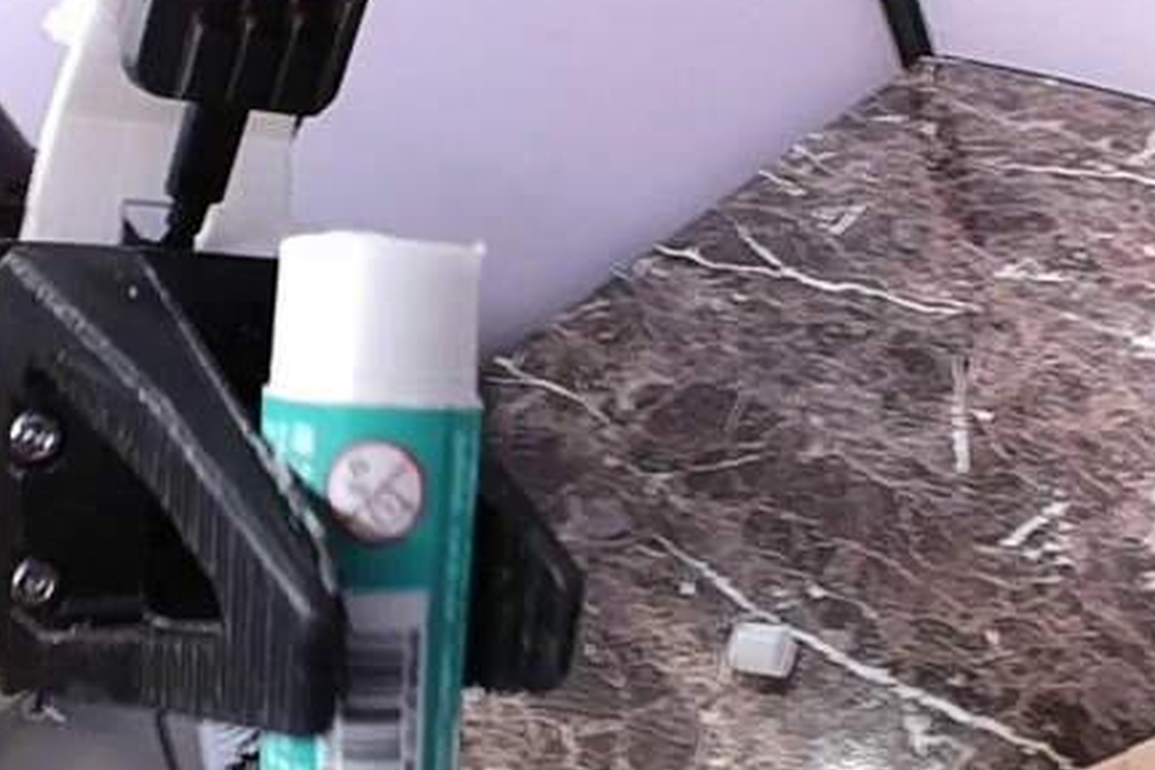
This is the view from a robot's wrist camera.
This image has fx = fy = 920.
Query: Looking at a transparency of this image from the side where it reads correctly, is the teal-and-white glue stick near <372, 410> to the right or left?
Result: Left.
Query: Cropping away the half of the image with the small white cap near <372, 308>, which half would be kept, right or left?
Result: Right.
